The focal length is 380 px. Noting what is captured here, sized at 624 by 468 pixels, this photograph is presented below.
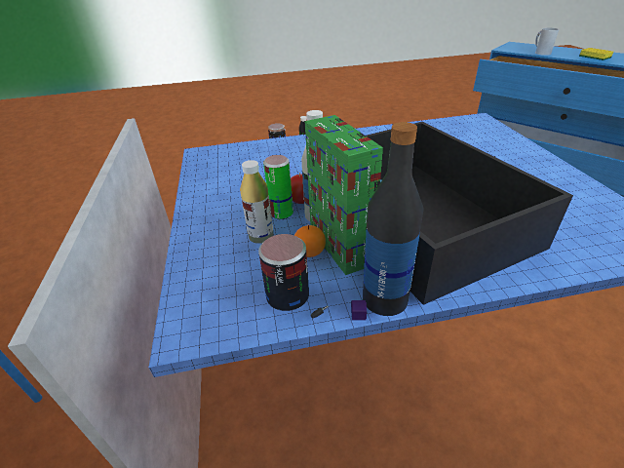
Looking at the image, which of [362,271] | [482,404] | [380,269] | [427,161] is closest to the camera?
[380,269]

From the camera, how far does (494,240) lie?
611mm

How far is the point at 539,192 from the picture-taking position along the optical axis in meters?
0.692

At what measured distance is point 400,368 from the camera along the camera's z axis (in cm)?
142.4

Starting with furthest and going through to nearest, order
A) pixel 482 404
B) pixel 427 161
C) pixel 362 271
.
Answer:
pixel 482 404
pixel 427 161
pixel 362 271

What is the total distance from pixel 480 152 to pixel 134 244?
2.680ft

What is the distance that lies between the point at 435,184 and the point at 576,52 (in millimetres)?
1548

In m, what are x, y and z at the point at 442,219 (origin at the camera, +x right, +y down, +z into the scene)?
(0.277, -0.030, 0.802)

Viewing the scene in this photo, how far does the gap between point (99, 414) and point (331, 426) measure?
840mm

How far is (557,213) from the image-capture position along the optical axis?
0.655m

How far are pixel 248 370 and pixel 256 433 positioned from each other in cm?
24.5

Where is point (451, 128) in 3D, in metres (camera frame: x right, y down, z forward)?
(0.443, -0.335, 1.192)

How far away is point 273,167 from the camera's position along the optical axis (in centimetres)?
75.1

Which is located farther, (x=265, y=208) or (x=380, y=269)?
(x=265, y=208)

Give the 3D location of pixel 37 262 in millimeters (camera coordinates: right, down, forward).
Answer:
(-1461, 153, 2005)

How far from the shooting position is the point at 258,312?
0.624m

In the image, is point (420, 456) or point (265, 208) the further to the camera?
point (420, 456)

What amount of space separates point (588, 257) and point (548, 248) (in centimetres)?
6.7

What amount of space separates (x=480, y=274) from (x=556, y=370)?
1.053 metres

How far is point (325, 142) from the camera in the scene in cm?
60.0

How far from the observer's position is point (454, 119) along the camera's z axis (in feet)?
4.095

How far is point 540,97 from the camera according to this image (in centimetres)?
173.9
